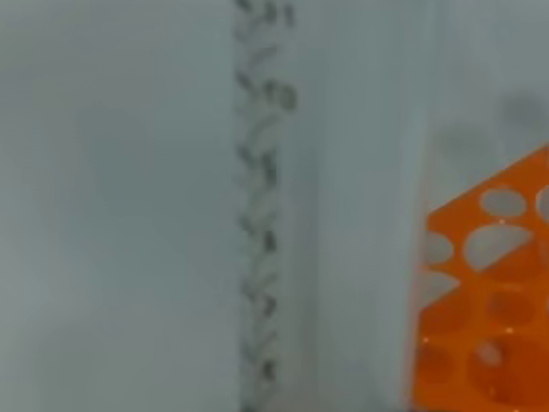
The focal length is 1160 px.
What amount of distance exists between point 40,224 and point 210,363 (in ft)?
0.34

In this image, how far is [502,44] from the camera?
59.0cm

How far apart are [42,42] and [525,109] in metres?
0.24

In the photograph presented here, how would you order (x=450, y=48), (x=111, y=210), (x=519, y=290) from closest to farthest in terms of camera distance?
(x=519, y=290) → (x=111, y=210) → (x=450, y=48)

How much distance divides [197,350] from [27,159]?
0.450 feet

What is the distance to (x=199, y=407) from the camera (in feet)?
1.36

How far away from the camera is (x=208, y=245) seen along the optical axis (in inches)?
18.83

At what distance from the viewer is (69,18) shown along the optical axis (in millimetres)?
603

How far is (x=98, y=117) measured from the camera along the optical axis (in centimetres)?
54.1

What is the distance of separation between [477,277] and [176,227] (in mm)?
146

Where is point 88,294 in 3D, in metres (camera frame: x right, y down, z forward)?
(-0.073, 0.035, 0.456)

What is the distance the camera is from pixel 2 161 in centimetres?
51.6

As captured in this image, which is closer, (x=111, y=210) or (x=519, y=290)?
(x=519, y=290)

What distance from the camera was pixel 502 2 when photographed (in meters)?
0.62

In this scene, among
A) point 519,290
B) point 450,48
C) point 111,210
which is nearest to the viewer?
point 519,290

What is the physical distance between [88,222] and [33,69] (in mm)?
117

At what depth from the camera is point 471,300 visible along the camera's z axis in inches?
15.13

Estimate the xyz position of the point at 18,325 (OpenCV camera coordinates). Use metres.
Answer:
(-0.098, 0.045, 0.444)

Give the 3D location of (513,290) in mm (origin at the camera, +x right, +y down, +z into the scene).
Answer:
(80, 28, 387)

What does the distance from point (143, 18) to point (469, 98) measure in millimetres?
175

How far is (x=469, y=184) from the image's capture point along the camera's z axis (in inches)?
20.07

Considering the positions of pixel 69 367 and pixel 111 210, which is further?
pixel 111 210
